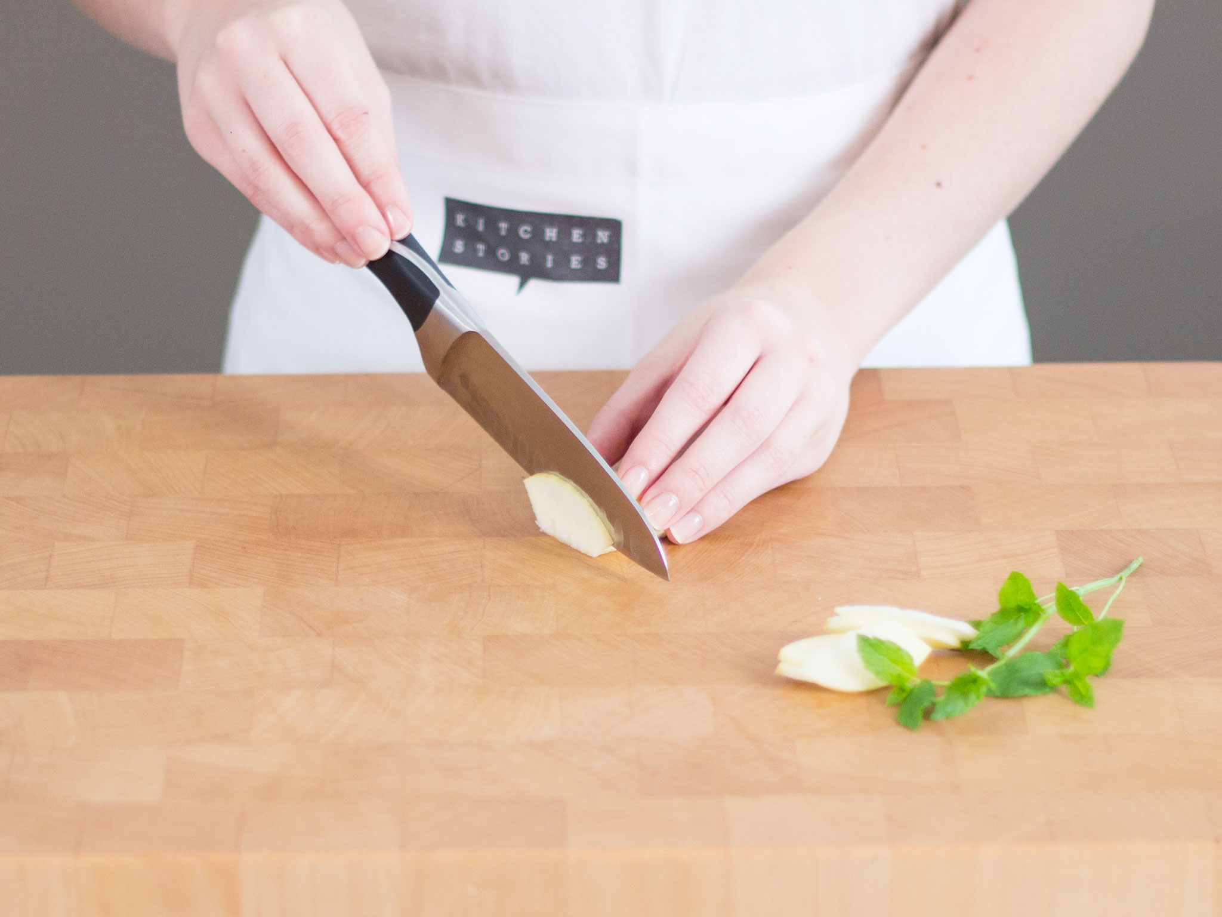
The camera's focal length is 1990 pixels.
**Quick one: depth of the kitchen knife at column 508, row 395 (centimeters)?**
Estimated at 89.2 cm.

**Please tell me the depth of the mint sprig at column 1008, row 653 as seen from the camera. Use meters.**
Estimated at 0.841 m.

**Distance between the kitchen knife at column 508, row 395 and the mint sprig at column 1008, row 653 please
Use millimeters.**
I'd say 247 mm.

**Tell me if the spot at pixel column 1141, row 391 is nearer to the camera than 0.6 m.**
no

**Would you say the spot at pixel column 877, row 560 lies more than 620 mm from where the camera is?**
yes

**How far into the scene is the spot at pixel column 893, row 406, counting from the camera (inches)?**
Somewhere near 38.9 in.

